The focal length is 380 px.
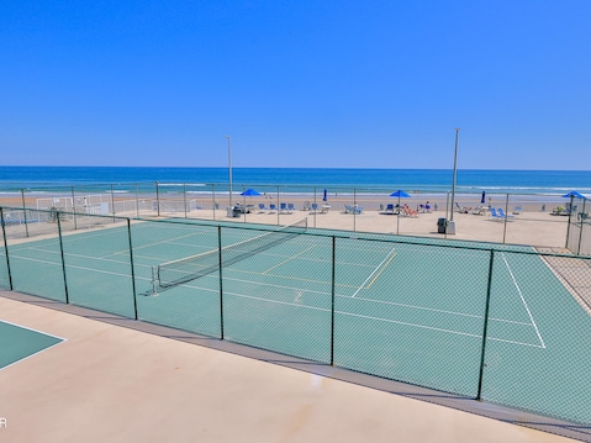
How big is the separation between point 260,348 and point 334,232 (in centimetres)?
1660

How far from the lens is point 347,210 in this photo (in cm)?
3474

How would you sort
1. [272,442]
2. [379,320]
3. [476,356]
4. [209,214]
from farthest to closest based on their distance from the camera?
[209,214] → [379,320] → [476,356] → [272,442]

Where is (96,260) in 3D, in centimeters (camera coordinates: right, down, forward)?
(-838, 168, 1680)

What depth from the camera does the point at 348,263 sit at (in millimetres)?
16635

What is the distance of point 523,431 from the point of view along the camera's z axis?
5.43 metres

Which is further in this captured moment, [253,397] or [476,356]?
[476,356]

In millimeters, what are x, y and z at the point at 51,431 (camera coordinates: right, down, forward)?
(-3483, 3009, 5711)

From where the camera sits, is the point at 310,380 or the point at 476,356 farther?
the point at 476,356

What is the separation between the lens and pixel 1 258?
55.1 feet

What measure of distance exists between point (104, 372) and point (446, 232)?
803 inches

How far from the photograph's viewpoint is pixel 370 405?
20.0ft

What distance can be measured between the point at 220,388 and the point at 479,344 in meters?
6.04

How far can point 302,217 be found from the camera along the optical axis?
1261 inches

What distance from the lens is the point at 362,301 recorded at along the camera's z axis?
38.4ft

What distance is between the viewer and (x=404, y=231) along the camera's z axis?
984 inches

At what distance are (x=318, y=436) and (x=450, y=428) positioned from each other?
195cm

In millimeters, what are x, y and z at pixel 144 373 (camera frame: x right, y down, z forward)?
(-2731, 2778, 7179)

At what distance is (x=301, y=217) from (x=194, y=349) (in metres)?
24.3

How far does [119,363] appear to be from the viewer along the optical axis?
7.55 metres

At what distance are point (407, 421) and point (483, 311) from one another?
20.9ft

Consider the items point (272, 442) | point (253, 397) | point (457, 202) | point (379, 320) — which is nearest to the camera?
point (272, 442)

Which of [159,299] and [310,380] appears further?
[159,299]
